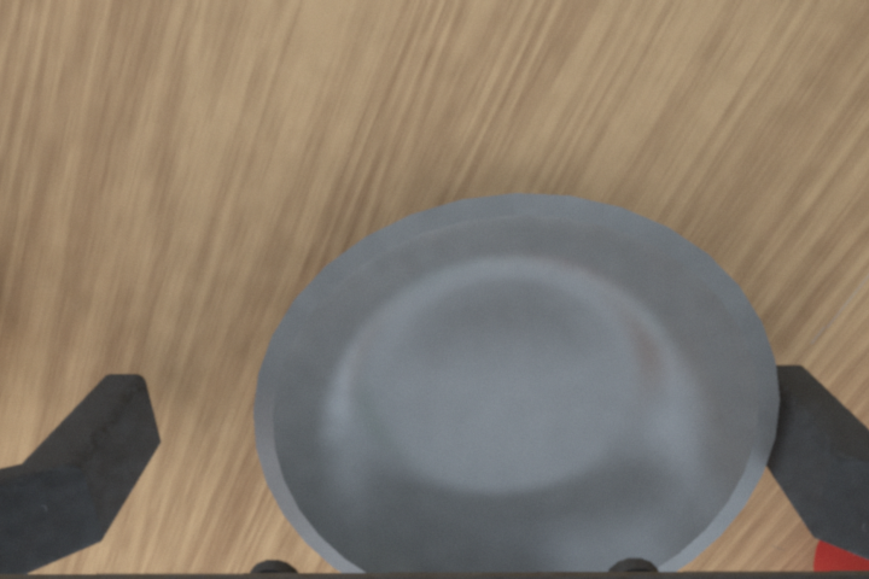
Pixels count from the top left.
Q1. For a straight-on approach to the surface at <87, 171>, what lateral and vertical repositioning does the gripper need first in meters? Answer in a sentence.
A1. The alignment correction needed for the surface at <87, 171> in the gripper's own frame is 0.06 m left and 0.04 m up.

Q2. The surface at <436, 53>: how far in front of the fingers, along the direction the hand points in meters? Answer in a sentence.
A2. The forward distance from the fingertips along the gripper's pointing direction to the surface at <436, 53> is 0.01 m.

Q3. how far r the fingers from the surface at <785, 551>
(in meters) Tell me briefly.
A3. The surface at <785, 551> sits 0.08 m from the gripper's fingertips.

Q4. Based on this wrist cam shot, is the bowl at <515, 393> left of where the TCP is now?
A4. No

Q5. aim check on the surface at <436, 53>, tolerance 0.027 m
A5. No

